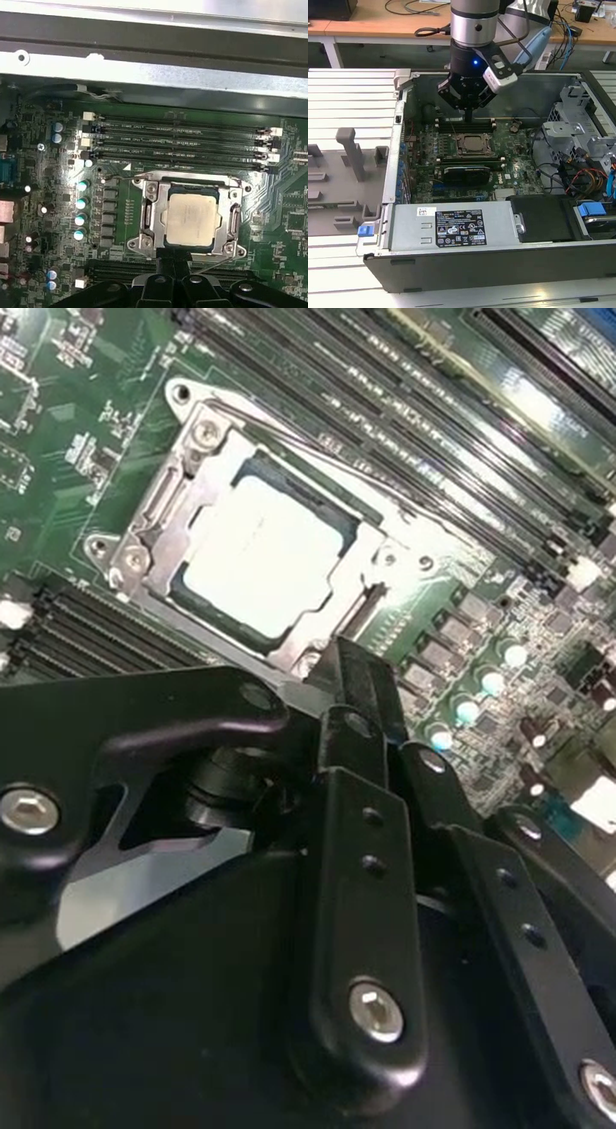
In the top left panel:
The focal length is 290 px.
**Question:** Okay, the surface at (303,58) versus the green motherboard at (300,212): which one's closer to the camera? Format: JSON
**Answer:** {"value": "surface at (303,58)"}

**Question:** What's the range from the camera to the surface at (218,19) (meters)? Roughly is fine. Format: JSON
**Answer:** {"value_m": 0.26}

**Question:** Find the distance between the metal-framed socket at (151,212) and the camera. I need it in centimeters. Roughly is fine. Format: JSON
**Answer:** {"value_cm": 24}

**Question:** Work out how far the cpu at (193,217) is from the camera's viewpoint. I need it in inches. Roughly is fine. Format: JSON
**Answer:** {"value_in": 9}

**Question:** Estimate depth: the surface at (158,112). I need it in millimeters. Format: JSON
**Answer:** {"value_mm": 241}

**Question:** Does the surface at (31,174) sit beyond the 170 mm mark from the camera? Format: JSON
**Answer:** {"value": true}

